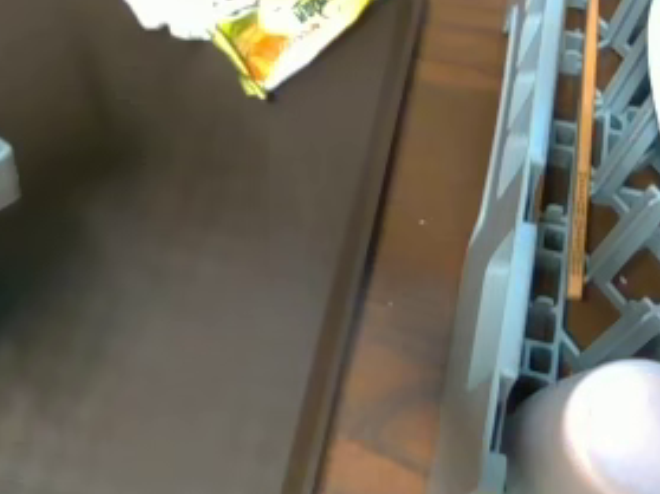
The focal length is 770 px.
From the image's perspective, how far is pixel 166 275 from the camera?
15.80 inches

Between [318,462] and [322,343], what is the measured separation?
0.06m

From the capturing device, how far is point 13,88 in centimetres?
45.1

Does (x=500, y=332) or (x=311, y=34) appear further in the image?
(x=311, y=34)

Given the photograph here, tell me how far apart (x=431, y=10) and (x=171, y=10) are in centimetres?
16.2

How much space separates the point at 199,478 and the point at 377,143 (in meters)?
0.21

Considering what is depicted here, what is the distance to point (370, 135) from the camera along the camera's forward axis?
443 millimetres

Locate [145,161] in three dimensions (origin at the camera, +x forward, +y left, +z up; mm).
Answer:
(431, 105, 48)

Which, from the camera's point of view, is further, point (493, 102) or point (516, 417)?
point (493, 102)

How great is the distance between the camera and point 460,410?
13.02 inches

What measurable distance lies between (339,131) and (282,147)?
0.113 ft

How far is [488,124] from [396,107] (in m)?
0.05

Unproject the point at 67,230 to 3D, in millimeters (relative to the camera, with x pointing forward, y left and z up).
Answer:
(410, 143, 9)

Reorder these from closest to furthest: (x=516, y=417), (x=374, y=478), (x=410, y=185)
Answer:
(x=516, y=417) → (x=374, y=478) → (x=410, y=185)

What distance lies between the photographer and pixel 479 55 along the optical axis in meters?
0.47

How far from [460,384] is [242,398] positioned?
106 millimetres

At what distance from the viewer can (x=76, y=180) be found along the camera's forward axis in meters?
0.42

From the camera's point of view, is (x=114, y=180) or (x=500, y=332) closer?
(x=500, y=332)

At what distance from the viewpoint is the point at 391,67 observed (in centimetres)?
46.5

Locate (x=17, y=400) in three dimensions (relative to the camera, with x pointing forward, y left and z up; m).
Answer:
(0.369, 0.155, -0.076)

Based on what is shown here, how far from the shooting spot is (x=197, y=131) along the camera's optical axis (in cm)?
44.1

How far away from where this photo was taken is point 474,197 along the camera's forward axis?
0.43 m

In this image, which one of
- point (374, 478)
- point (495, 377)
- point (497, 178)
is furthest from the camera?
point (497, 178)
